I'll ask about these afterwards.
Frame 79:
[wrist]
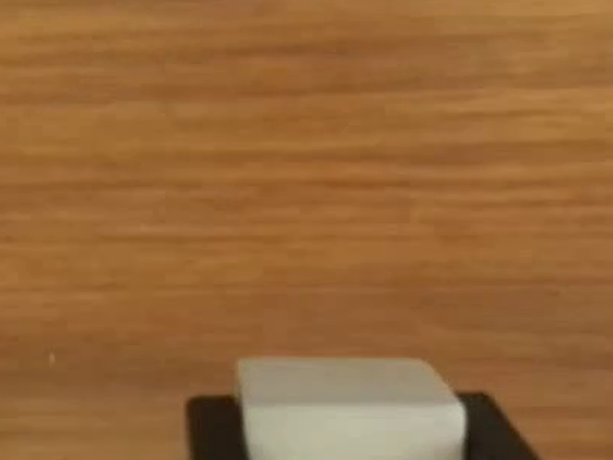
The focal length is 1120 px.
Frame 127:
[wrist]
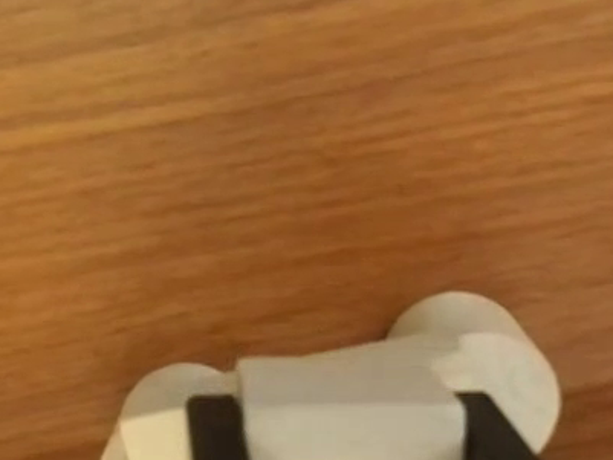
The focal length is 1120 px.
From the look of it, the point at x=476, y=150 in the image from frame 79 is 231 mm from the camera.
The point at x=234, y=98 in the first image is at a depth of 226 mm.
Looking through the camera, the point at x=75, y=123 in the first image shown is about 226 mm away.
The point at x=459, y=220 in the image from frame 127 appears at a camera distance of 228 mm.
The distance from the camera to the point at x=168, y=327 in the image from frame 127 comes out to 232 mm.
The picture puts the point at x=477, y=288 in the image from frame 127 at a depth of 230 mm.
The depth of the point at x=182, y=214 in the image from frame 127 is 228 mm.
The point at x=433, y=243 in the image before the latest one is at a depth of 234 mm.
